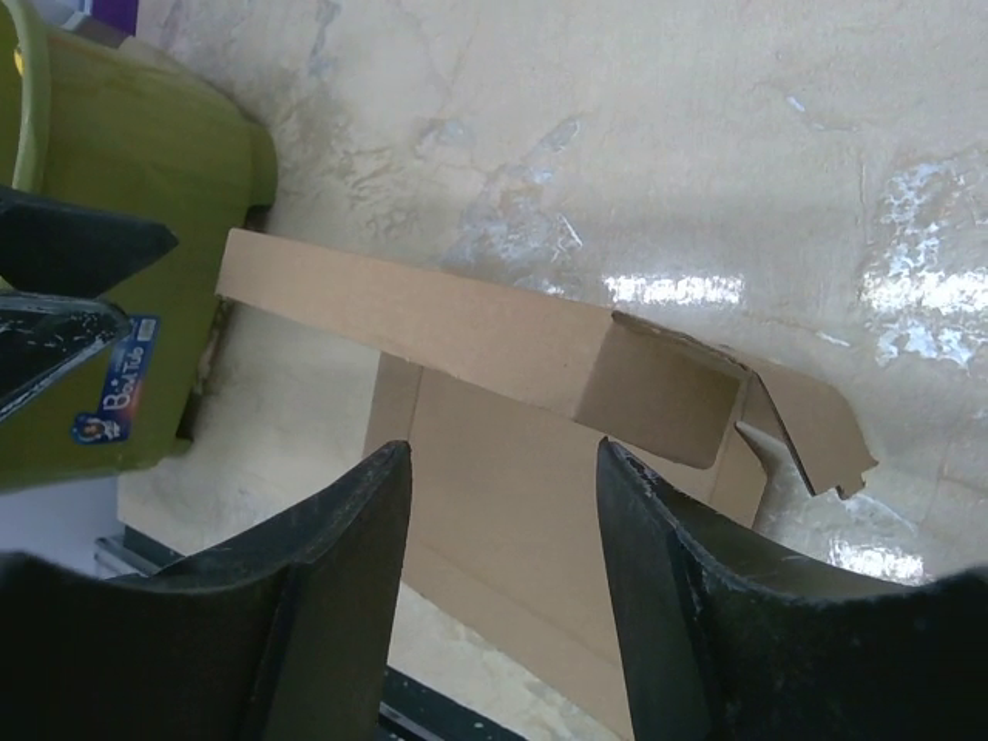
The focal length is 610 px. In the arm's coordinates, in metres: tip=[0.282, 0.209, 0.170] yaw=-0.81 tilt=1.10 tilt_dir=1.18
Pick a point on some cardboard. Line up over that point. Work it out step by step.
Cardboard: pixel (510, 366)
Spot straight below the gripper: (718, 439)
Gap right in the image ≈ -0.009 m
Gap up in the image ≈ 0.022 m
Image right, in the arm's axes = (cos(yaw), sin(yaw)) = (cos(-0.81), sin(-0.81)) = (0.689, -0.724)
Image up, in the arm's axes = (-sin(yaw), cos(yaw)) = (0.724, 0.689)
Move = gap right · image right + gap up · image up = -0.009 · (0.689, -0.724) + 0.022 · (0.724, 0.689) = (0.010, 0.022) m
Goal = tip + move = (0.282, 0.209) + (0.010, 0.022) = (0.292, 0.231) m
Distance to move = √(0.010² + 0.022²) = 0.024 m
Lined up before the move (within 0.02 m)? 0.024 ≥ 0.02, so no
